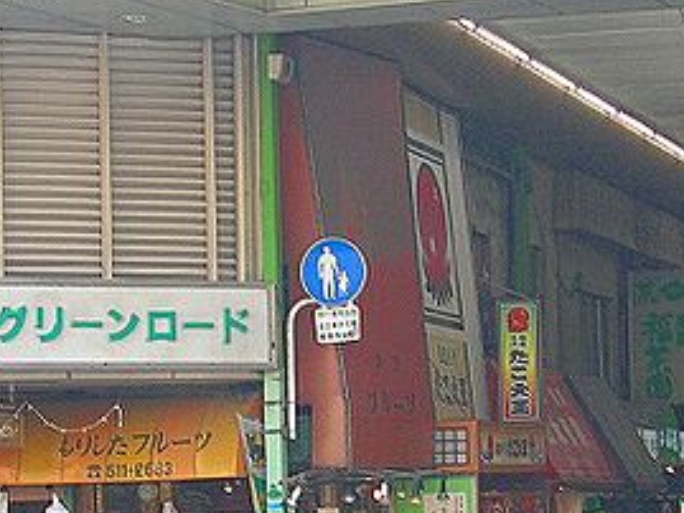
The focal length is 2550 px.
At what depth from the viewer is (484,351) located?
32.8m

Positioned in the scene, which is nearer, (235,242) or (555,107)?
(235,242)

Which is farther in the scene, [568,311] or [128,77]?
[568,311]

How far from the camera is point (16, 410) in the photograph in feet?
90.2

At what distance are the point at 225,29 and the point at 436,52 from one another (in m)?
4.12

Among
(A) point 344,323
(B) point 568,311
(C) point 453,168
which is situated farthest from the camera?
(B) point 568,311

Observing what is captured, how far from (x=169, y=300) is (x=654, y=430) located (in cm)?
1712

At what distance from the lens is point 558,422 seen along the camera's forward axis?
3528 centimetres

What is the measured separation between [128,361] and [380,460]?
10.9 feet

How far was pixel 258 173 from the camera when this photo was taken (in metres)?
27.0

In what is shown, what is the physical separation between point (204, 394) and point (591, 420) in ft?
37.3

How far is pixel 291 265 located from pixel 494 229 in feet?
27.7

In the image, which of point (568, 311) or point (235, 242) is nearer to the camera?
point (235, 242)

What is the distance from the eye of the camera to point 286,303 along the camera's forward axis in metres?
27.0

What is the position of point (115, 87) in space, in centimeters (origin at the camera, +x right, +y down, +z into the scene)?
(-237, -177, 2668)

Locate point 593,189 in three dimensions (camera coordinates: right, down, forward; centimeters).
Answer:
(403, -108, 4084)

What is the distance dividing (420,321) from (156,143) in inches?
176

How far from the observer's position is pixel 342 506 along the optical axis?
94.5 feet

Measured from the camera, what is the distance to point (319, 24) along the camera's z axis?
26492mm

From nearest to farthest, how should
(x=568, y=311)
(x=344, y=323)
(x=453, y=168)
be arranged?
(x=344, y=323) < (x=453, y=168) < (x=568, y=311)

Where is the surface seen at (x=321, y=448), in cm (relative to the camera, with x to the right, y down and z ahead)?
(-22, 205, 2716)

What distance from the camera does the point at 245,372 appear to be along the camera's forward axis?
2672 centimetres

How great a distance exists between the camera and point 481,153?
113 feet
